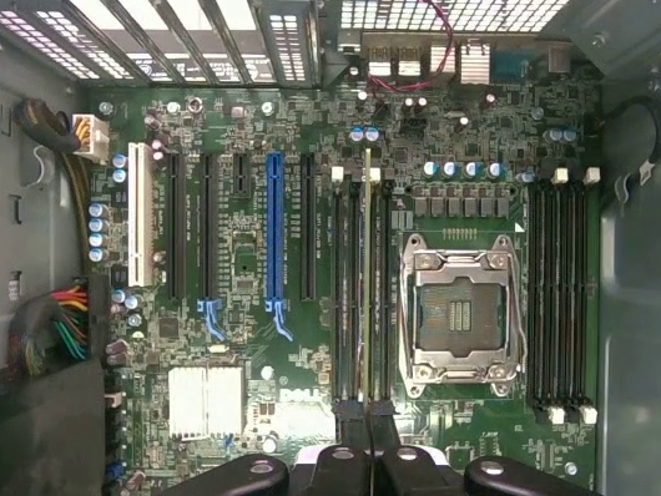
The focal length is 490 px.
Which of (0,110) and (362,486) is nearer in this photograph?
(362,486)

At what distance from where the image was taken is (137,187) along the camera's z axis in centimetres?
29.8

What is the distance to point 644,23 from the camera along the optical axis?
0.215m

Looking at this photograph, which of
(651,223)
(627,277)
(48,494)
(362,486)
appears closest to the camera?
(362,486)

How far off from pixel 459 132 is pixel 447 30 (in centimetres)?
6.2

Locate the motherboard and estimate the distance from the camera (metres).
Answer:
(235, 333), 0.308 metres

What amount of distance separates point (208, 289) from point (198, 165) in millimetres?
78

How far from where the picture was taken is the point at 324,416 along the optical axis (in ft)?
1.007

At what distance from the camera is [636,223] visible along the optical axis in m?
0.277

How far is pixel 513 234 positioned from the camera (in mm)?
308

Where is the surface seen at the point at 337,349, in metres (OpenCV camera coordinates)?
(0.004, 0.064, 0.306)

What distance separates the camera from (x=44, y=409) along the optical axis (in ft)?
0.748

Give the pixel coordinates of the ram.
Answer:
(367, 282)

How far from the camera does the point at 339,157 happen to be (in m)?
0.309

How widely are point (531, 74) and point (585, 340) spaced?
173 millimetres

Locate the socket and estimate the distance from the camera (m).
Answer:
[460, 309], 0.305 m

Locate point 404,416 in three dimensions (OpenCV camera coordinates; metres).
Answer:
(0.047, 0.107, 0.307)

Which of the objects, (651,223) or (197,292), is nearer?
(651,223)

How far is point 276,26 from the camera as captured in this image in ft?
0.743

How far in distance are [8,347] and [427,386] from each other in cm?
23.2
